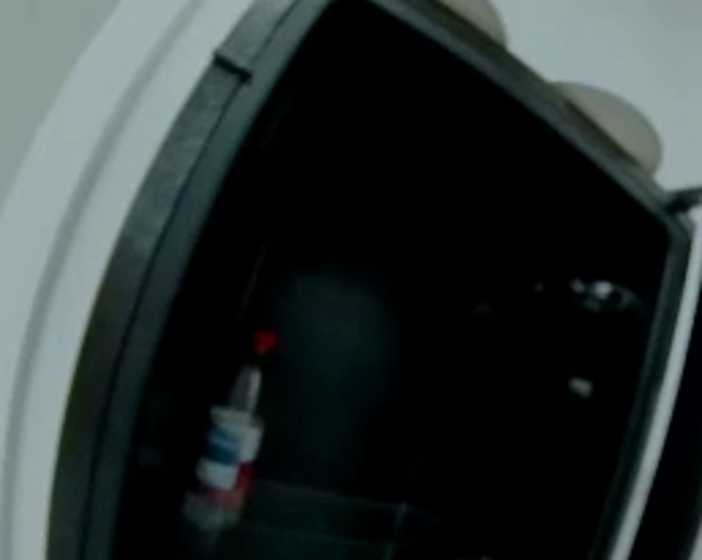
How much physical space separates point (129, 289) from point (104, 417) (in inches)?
2.18

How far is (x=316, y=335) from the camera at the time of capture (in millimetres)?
503

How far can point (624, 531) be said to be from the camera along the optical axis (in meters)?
0.226

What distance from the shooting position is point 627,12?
798 millimetres

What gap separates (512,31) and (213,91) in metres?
0.726

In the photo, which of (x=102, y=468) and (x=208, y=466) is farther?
(x=208, y=466)

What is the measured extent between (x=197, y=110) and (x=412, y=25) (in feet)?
0.422

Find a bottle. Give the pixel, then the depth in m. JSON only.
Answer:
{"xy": [232, 439], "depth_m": 0.410}

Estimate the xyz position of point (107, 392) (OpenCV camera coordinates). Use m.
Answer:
(-0.108, 0.044, 0.173)

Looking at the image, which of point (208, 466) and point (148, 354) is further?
point (208, 466)

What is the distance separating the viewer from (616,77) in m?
0.753

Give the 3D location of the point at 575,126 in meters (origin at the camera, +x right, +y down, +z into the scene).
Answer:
(0.149, -0.115, 0.257)

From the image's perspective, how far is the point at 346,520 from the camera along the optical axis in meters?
0.468

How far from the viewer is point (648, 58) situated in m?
0.792

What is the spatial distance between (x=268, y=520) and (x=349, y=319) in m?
0.263

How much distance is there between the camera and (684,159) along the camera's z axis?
70.4 centimetres

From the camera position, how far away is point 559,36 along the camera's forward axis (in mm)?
729

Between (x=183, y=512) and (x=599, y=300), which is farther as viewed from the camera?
(x=183, y=512)
